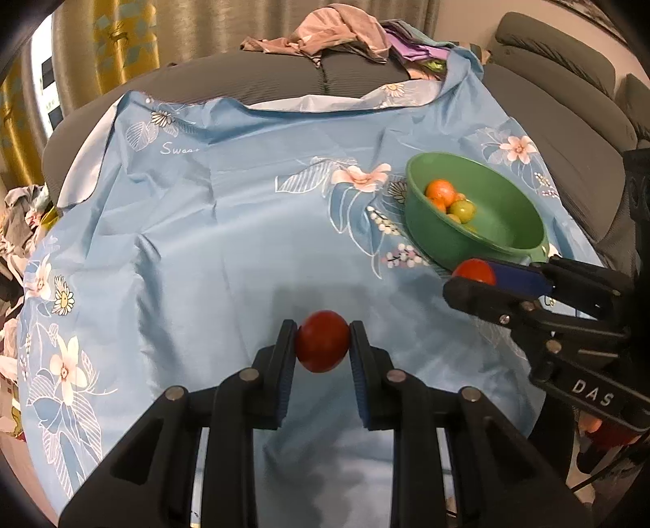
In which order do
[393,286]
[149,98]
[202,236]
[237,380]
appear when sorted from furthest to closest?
[149,98] → [202,236] → [393,286] → [237,380]

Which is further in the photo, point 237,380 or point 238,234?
point 238,234

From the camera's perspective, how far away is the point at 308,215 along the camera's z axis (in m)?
0.319

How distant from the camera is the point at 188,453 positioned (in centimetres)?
4.9

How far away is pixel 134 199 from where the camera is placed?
33.1 centimetres

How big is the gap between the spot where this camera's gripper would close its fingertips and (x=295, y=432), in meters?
0.100

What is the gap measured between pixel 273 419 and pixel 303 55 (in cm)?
70.8

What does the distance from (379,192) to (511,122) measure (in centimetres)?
63.5

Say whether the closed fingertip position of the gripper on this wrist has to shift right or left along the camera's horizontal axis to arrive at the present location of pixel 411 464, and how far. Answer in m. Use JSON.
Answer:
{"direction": "right", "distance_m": 0.021}

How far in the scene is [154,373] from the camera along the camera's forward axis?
0.159 meters

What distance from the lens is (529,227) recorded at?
0.261 meters

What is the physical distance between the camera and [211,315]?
0.749 ft

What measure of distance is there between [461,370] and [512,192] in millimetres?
284

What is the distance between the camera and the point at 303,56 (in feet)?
1.533

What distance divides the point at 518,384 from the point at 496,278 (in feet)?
0.480

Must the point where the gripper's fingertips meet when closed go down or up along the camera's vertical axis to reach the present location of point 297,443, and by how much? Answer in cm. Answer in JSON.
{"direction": "down", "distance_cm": 9.8}

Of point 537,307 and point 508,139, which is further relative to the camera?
point 508,139

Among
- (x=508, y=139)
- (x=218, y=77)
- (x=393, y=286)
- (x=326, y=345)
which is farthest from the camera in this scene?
(x=508, y=139)

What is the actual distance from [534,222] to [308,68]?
0.596 metres

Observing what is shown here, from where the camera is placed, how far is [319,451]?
0.483ft

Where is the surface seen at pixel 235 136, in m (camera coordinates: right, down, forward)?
(-0.201, -0.288, 0.476)

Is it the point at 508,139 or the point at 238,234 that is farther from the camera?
the point at 508,139

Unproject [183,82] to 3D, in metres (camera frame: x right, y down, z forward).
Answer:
(-0.310, -0.399, 0.366)

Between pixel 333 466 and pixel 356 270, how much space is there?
198 mm

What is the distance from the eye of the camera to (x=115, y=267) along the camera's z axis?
0.713 feet

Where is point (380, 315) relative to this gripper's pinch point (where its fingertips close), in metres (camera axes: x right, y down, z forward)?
(0.055, 0.015, 0.107)

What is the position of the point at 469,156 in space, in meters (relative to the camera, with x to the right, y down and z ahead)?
(0.371, -0.282, 0.521)
